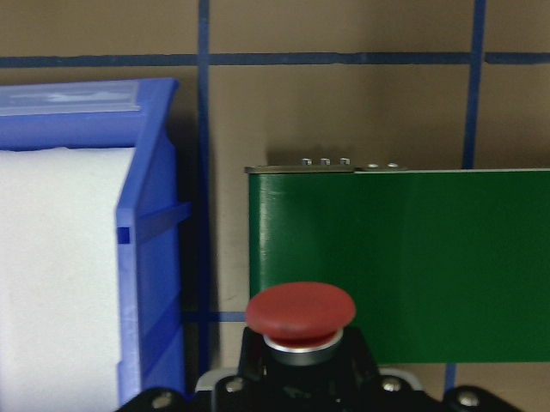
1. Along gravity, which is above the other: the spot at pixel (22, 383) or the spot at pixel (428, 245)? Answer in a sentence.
Of the spot at pixel (22, 383) and the spot at pixel (428, 245), the spot at pixel (428, 245) is higher.
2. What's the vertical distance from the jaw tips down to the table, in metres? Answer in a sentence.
The tool tip's height over the table is 0.216 m.
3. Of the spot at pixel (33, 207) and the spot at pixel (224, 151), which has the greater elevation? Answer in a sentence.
The one that's higher is the spot at pixel (33, 207).
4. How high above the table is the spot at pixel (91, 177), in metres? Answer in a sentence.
Measured up from the table, the spot at pixel (91, 177) is at 0.031 m.
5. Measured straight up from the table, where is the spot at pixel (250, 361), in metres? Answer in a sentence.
Measured up from the table, the spot at pixel (250, 361) is at 0.247 m.
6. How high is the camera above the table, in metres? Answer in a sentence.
The camera is 0.368 m above the table.
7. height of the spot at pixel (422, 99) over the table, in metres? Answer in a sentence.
Measured up from the table, the spot at pixel (422, 99) is at 0.000 m.
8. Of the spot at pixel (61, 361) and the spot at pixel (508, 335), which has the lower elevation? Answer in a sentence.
The one that's lower is the spot at pixel (61, 361).
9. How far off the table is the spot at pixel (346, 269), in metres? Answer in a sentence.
Relative to the table, the height of the spot at pixel (346, 269) is 0.067 m.
